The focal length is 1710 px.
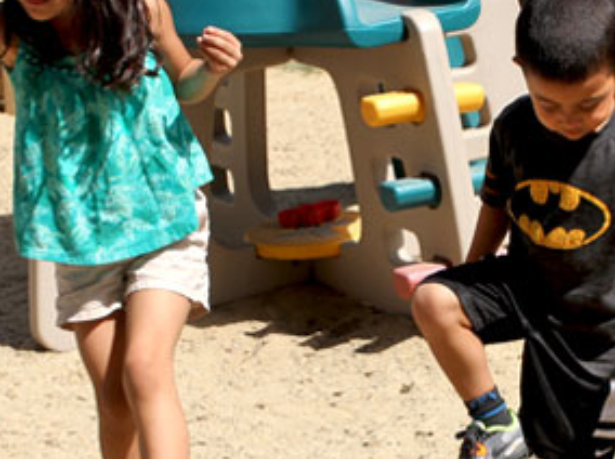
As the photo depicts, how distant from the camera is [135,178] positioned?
344cm

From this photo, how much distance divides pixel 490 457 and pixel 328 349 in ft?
7.16

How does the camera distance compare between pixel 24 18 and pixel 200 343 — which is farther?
pixel 200 343

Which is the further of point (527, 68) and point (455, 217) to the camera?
point (455, 217)

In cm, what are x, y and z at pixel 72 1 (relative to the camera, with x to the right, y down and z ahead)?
(-45, -44, 333)

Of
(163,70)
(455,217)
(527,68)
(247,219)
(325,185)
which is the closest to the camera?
(527,68)

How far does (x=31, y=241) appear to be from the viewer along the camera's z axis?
3.43 m

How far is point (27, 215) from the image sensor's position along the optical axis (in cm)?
346

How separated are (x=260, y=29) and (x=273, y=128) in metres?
3.38

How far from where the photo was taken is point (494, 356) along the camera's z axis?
5.22 meters

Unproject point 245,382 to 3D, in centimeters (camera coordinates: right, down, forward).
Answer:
(-18, 45, 508)

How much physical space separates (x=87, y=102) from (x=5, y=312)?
8.53 feet

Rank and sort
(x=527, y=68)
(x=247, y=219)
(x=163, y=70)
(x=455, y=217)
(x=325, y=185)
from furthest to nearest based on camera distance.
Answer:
(x=325, y=185) → (x=247, y=219) → (x=455, y=217) → (x=163, y=70) → (x=527, y=68)

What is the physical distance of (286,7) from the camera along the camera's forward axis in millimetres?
5003

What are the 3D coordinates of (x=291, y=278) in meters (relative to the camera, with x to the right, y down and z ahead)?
(-0.06, 0.17, 6.01)

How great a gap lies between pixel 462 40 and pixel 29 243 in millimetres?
2493

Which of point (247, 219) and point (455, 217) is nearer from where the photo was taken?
point (455, 217)

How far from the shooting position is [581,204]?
3.04 metres

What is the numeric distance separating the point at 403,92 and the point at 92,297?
1913 millimetres

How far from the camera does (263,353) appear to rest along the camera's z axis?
532 centimetres

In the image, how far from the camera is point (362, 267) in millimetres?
5691

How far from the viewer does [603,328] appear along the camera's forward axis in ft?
10.2

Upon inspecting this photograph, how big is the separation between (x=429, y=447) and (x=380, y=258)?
1.24 metres
